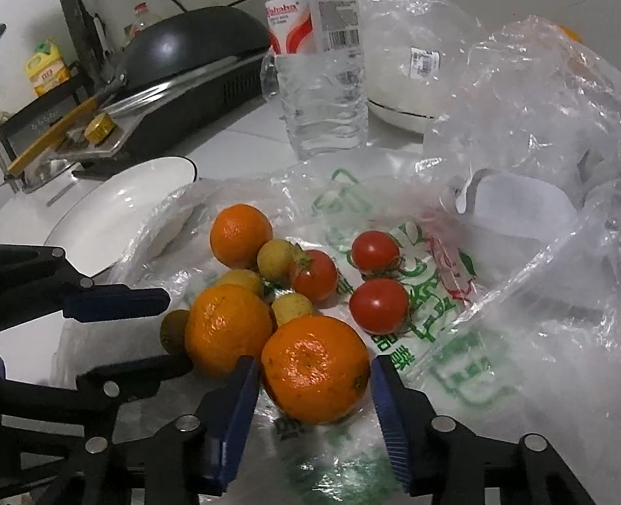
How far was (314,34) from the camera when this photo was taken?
0.595 ft

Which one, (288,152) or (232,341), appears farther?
(288,152)

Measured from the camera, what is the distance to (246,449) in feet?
0.40

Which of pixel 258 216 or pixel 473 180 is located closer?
pixel 473 180

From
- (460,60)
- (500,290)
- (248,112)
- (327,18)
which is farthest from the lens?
(248,112)

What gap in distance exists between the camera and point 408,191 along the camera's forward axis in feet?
0.51

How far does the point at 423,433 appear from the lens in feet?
0.23

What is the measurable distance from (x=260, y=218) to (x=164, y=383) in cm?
10.9

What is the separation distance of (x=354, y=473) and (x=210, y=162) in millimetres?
329

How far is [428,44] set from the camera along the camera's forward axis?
0.25m

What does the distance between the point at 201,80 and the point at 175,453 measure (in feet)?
1.37

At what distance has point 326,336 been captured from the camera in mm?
115

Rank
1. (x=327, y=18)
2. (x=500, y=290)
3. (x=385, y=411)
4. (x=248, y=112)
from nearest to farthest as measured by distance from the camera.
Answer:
(x=385, y=411), (x=500, y=290), (x=327, y=18), (x=248, y=112)

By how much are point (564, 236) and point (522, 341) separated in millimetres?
53

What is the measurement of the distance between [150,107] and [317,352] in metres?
0.36

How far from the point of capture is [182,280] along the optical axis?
199 mm

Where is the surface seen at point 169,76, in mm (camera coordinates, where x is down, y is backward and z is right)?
(-264, -388, -208)

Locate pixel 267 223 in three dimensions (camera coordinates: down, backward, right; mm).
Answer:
(-17, -188, -26)

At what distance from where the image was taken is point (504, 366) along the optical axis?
4.87 inches

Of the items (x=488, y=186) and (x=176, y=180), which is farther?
(x=176, y=180)

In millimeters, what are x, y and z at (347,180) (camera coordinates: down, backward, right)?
(-46, -201, 23)

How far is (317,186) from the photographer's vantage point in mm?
209

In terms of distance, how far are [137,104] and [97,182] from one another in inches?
5.24
